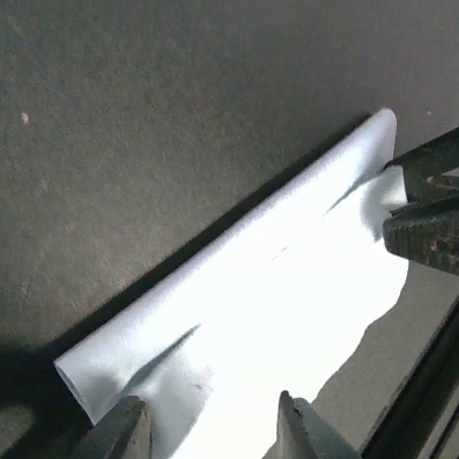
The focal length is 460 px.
1. Distance between end-effector fingertips and the cloth seen at [261, 317]? I need it in cm.
3.9
